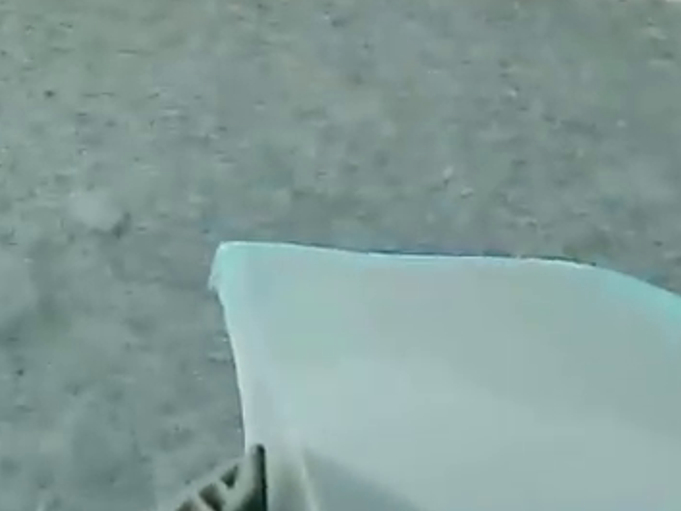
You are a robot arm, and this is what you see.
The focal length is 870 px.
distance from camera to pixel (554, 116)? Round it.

37 cm

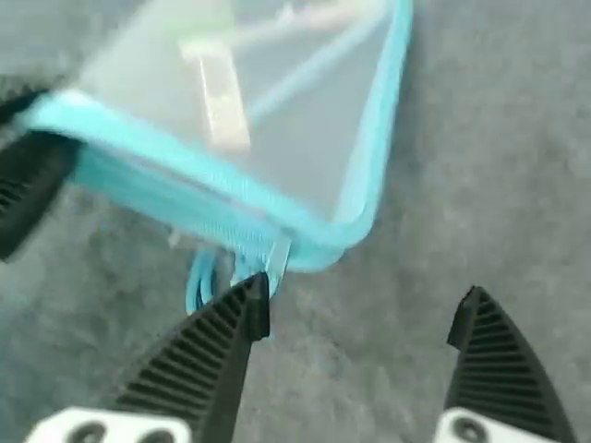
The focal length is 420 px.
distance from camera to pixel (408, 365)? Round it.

23 cm

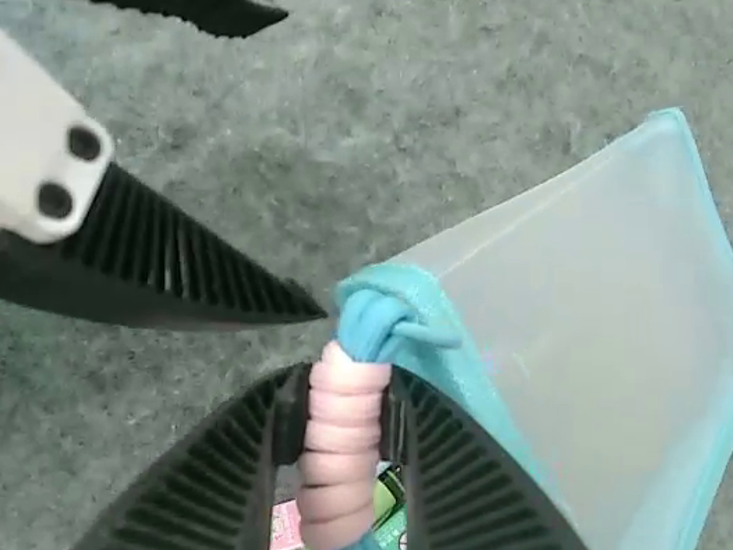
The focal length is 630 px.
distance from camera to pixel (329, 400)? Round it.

12 cm

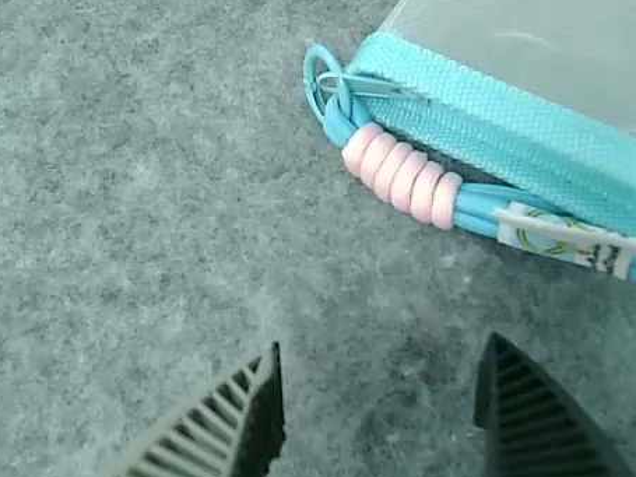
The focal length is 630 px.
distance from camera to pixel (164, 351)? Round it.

16 cm

